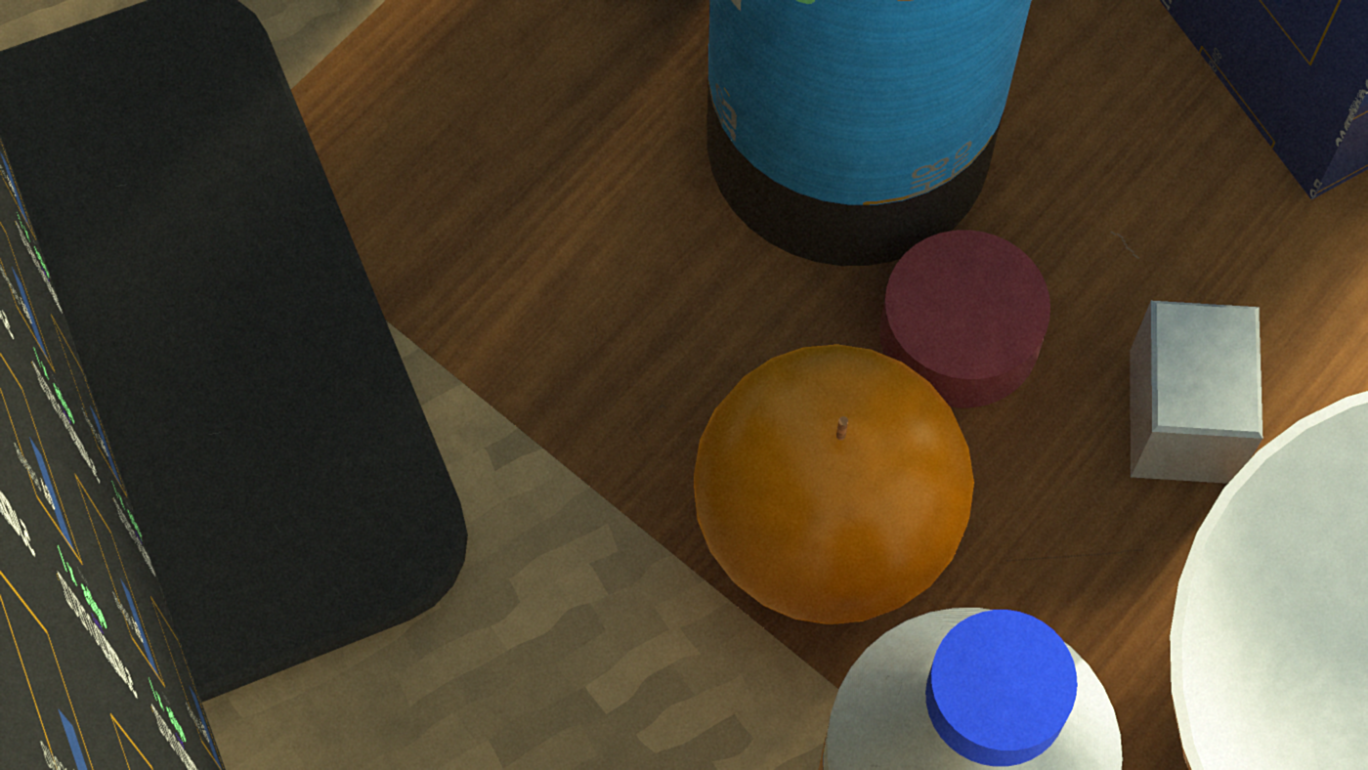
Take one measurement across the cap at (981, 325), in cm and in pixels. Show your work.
True span ≈ 5.0 cm
Endpoints: (899, 260), (1033, 366)
Span in the image = √((1033 − 899)² + (366 − 260)²) = 171 px
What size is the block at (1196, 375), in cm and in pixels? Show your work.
True span ≈ 5.2 cm
Endpoints: (1196, 304), (1196, 481)
Span in the image = 481 − 304 = 177 px
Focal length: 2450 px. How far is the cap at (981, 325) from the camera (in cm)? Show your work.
Depth = focal length × true span / span in the image = 2450 × 5.0 / 171 = 71.6 cm
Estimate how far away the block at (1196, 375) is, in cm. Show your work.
Depth = focal length × true span / span in the image = 2450 × 5.2 / 177 = 72.0 cm
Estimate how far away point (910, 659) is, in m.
0.539
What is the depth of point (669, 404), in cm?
72.0
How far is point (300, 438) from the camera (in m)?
0.705
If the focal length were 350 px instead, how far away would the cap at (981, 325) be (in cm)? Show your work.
Depth = focal length × true span / span in the image = 350 × 5.0 / 171 = 10.2 cm
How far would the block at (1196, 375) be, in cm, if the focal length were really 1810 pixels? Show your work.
Depth = focal length × true span / span in the image = 1810 × 5.2 / 177 = 53.2 cm
